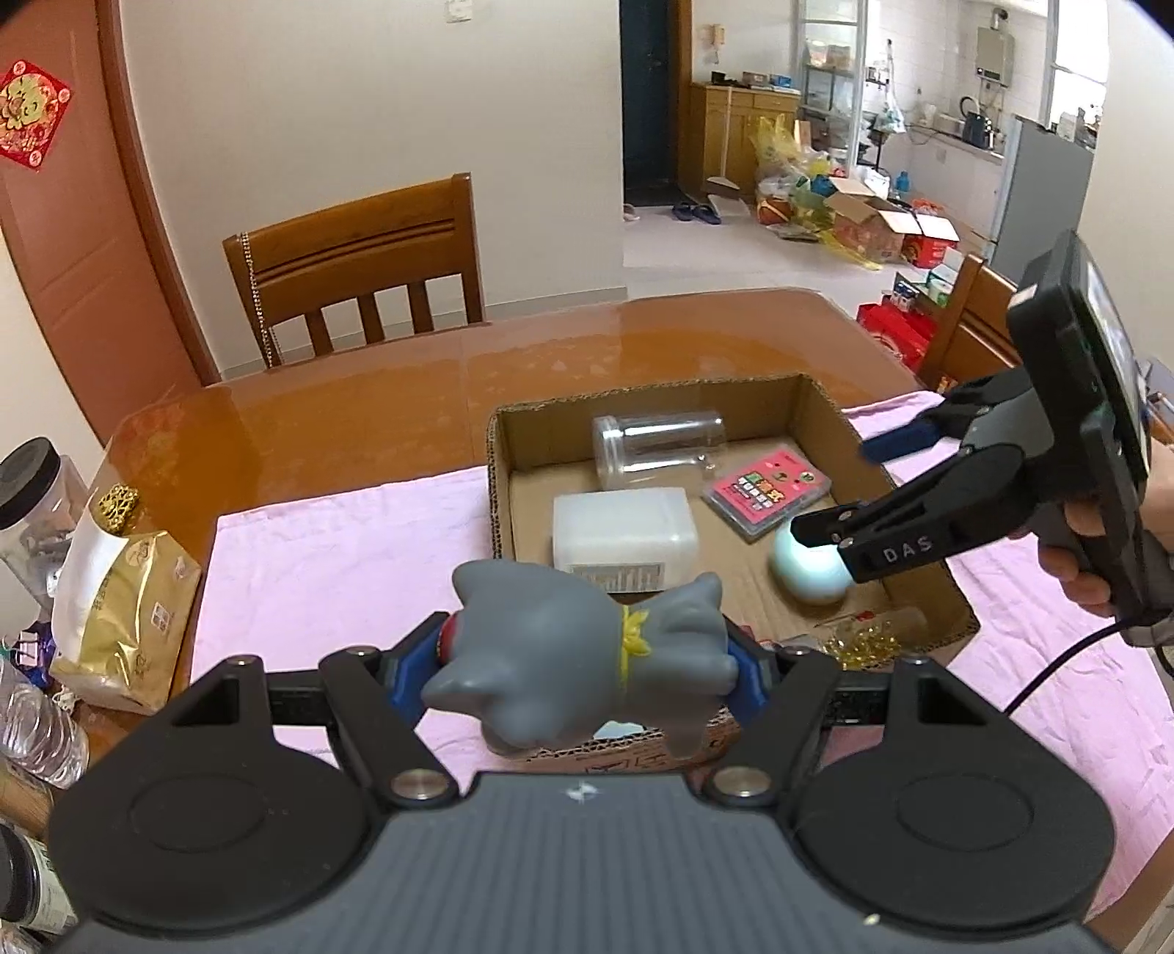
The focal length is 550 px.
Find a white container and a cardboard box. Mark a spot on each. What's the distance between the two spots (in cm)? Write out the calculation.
White container: at (633, 541), depth: about 30.9 cm
Cardboard box: at (870, 227), depth: about 251.8 cm
Offset in the image plane: about 223.0 cm
Depth offset = 251.8 - 30.9 = 220.9 cm
Straight-line distance = sqrt(offset in the image plane^2 + depth offset^2) = sqrt(223.0^2 + 220.9^2) = 313.9 cm
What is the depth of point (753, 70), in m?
2.88
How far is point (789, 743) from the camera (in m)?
0.07
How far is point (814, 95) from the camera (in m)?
2.99
